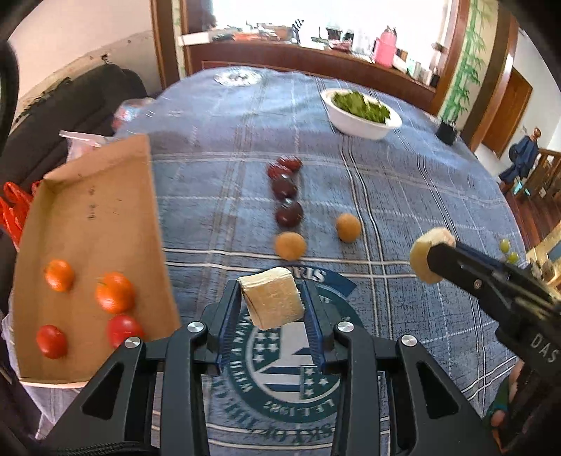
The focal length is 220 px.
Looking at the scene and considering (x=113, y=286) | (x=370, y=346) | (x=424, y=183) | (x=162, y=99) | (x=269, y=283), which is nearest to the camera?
(x=370, y=346)

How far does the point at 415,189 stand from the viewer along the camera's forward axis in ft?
0.888

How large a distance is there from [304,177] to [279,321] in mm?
199

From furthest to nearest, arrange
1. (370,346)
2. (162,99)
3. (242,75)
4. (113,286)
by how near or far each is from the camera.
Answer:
1. (242,75)
2. (162,99)
3. (113,286)
4. (370,346)

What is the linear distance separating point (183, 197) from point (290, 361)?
0.666 ft

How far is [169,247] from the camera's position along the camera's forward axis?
19.8 centimetres

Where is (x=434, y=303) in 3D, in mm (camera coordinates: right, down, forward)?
(174, 77, 169)

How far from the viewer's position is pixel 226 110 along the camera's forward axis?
366 mm

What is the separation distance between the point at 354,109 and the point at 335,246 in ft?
0.827

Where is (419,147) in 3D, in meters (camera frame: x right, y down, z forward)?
(0.317, -0.174, 0.352)

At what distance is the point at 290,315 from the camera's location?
0.107 m

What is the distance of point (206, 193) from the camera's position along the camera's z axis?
0.789 ft

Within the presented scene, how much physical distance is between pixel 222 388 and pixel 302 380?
0.203ft

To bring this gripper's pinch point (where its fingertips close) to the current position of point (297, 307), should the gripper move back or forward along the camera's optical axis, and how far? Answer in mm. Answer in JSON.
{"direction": "back", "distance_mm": 23}

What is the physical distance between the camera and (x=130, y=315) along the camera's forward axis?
149 millimetres

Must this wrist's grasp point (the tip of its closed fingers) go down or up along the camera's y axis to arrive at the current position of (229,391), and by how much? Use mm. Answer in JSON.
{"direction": "down", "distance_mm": 87}

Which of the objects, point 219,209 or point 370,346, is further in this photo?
point 219,209

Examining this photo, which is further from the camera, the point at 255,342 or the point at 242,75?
the point at 242,75

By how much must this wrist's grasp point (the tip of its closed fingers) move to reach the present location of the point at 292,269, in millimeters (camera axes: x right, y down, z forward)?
(21, 1, 62)

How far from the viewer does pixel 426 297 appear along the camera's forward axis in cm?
17.5

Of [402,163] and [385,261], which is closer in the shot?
[385,261]

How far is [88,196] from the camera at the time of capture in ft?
0.723

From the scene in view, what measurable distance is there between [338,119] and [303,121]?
6.6 centimetres

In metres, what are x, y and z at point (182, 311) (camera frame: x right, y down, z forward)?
(-0.073, 0.069, 0.163)

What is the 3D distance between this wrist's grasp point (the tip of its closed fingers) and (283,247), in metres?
0.062

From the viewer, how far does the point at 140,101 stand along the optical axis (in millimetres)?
705

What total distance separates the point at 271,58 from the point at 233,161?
28.52 inches
